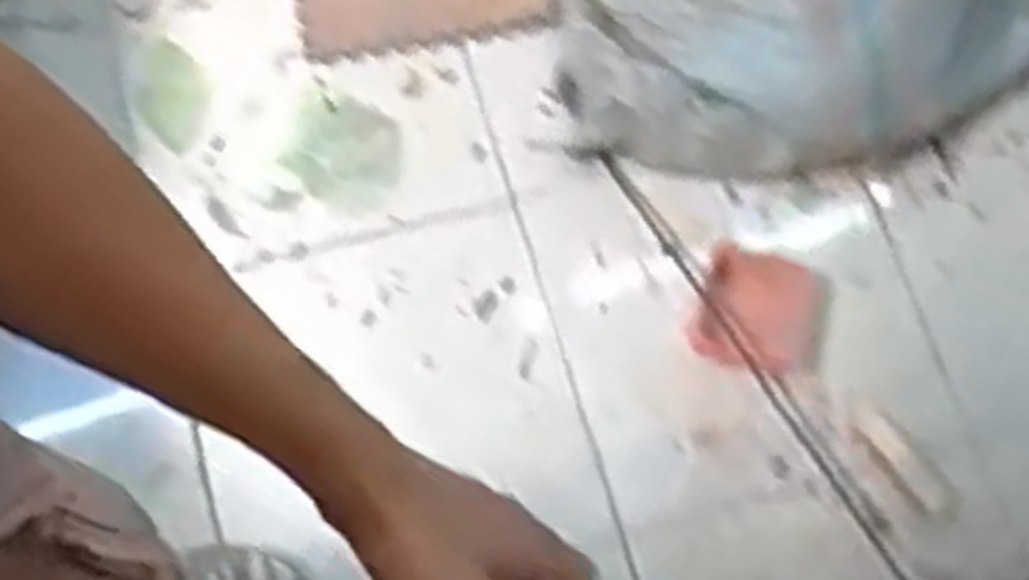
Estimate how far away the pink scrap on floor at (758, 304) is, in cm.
144.6
